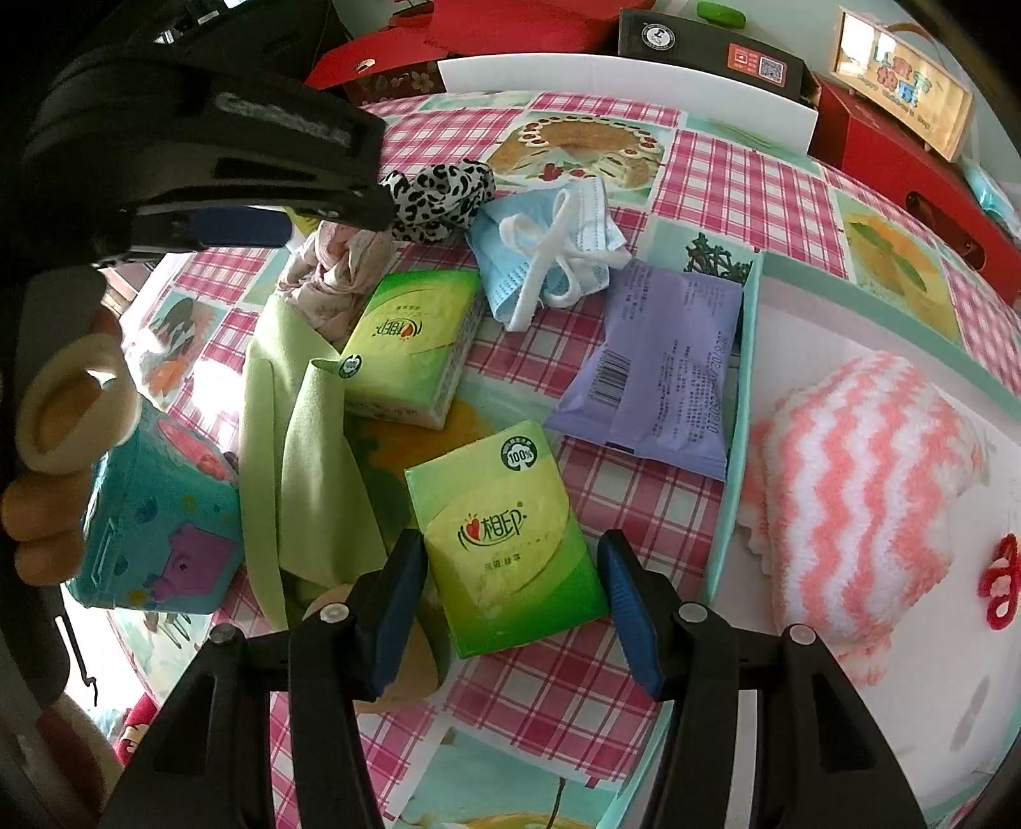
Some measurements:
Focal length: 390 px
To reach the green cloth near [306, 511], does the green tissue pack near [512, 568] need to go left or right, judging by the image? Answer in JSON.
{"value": "left"}
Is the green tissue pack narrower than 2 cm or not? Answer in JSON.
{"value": false}
